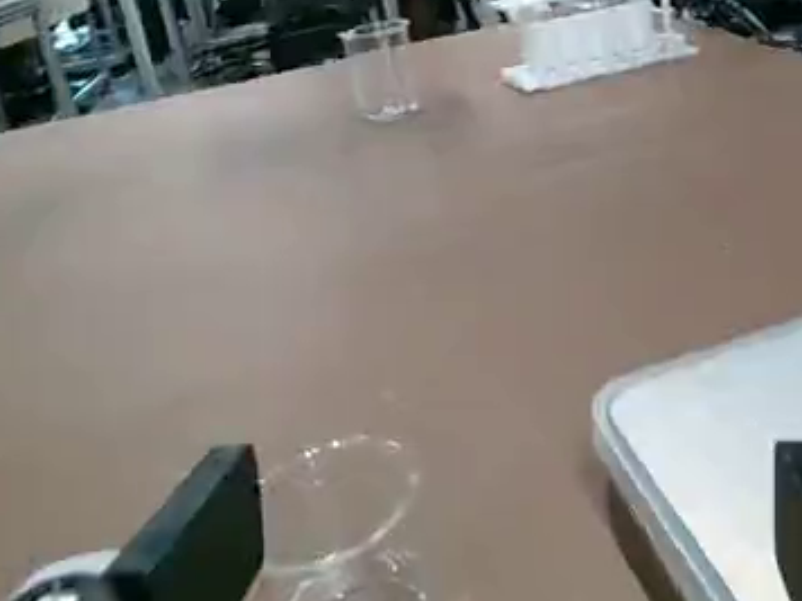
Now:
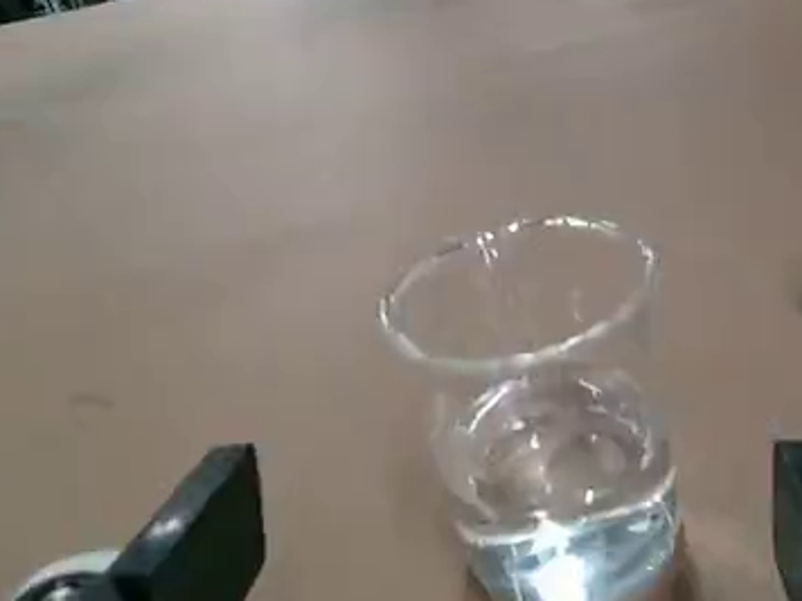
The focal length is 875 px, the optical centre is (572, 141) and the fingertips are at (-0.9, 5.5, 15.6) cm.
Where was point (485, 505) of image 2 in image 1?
out of view
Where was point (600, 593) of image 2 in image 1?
out of view
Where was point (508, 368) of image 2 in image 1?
[310, 570]
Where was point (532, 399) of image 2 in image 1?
[348, 576]
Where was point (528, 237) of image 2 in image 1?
[340, 455]
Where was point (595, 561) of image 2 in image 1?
out of view
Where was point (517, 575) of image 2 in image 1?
out of view
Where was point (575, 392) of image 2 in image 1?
[379, 568]
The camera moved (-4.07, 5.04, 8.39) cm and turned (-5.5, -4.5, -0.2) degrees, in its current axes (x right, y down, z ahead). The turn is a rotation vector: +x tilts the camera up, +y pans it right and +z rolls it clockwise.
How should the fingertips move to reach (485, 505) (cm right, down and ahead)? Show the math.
Same point in image 1: out of view, so can't triangulate
Depth by eye ~ 18.1 cm
Right of the camera = (x - centre x) * depth / focal length = (485 - 572) * 18.1 / 875 = -1.8 cm
Down from the camera = (y - centre y) * depth / focal length = (505 - 141) * 18.1 / 875 = 7.5 cm
Offset = (right, down, depth) - fingertips = (-1.8, 7.5, 18.1) - (-0.9, 5.5, 15.6) = (-0.9, 2.0, 2.5) cm
If I closed now, would that point be between the fingertips? no
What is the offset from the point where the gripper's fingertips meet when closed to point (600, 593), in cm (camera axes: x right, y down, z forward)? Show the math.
Same point in image 1: out of view, so can't triangulate
Depth by eye ~ 18.5 cm
Right of the camera = (x - centre x) * depth / focal length = (600 - 572) * 18.5 / 875 = 0.6 cm
Down from the camera = (y - centre y) * depth / focal length = (593 - 141) * 18.5 / 875 = 9.6 cm
Offset = (right, down, depth) - fingertips = (0.6, 9.6, 18.5) - (-0.9, 5.5, 15.6) = (1.5, 4.1, 2.9) cm
If I closed now, would that point be between the fingertips? no
